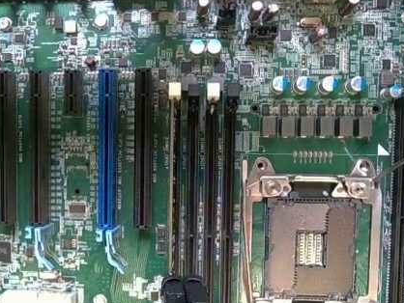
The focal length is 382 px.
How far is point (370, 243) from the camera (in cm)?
21.2
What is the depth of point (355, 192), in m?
0.208
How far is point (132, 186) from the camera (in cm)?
22.3
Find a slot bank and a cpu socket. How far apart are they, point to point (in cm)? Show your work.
Slot bank: pixel (203, 185), depth ~ 21.8 cm
Cpu socket: pixel (312, 239), depth ~ 21.4 cm
Offset across the image ~ 6.9 cm
Depth offset = 21.8 - 21.4 = 0.4 cm
Straight-line distance = sqrt(offset across the image**2 + depth offset**2) = sqrt(6.9**2 + 0.4**2) = 6.9 cm
